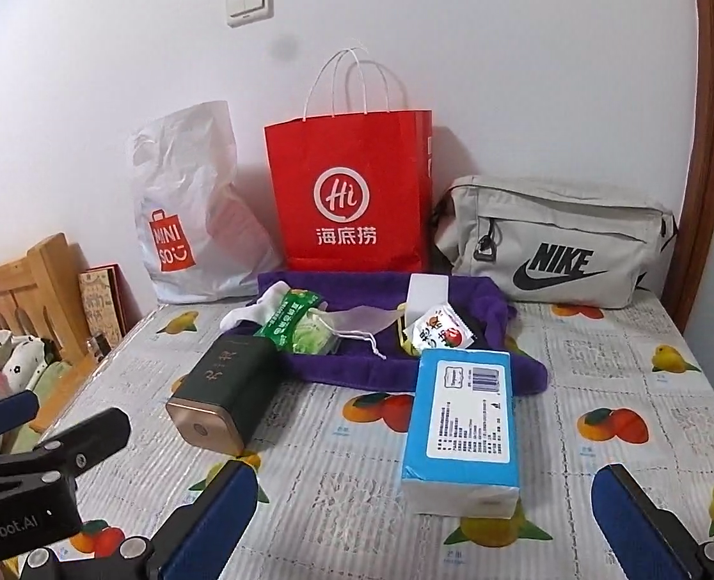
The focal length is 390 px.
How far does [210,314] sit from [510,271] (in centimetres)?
47.4

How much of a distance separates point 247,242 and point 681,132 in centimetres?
77.5

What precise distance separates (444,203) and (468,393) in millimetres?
384

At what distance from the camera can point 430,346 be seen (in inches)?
17.19

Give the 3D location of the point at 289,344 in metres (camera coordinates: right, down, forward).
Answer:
(-0.080, 0.062, 0.460)

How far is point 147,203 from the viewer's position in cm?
56.3

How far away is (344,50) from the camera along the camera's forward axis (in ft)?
1.91

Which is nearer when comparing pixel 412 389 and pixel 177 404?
pixel 177 404

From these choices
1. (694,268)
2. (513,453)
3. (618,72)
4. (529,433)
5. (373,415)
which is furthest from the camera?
(694,268)

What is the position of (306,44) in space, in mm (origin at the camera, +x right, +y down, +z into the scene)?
(-106, -429, 589)

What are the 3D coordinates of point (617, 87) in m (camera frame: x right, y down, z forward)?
(0.408, -0.366, 0.493)

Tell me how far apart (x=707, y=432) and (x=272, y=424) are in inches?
19.23

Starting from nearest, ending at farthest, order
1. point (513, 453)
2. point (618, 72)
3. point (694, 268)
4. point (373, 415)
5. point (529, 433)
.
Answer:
point (513, 453), point (529, 433), point (373, 415), point (618, 72), point (694, 268)

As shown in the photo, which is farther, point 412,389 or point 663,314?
point 663,314

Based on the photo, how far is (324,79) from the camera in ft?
2.01

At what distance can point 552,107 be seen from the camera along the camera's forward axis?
544 mm

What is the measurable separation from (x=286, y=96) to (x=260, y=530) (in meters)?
0.65

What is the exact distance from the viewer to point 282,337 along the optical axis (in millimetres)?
463

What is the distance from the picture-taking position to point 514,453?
0.26 m

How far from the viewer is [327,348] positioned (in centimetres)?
46.9

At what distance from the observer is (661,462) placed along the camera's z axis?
10.57 inches

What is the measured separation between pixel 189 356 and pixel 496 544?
0.46 metres

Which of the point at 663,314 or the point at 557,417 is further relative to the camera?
the point at 663,314
